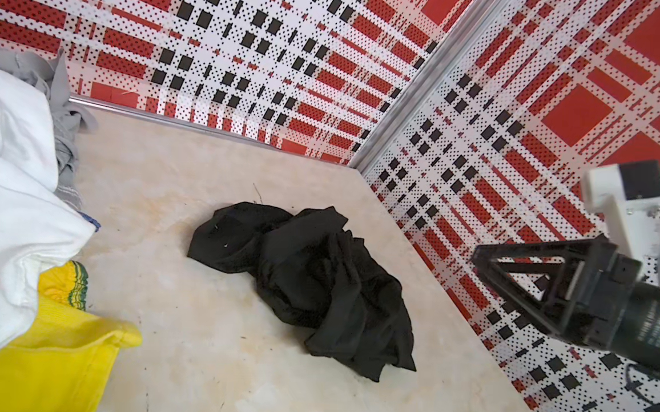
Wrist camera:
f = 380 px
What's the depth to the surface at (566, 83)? It's 727 millimetres away.
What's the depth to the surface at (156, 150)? It's 505 millimetres away.
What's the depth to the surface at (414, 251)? It's 802 millimetres away.
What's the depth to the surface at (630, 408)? It's 623 millimetres away.
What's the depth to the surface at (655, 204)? It's 327 millimetres away.
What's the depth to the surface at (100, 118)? It's 477 millimetres away.
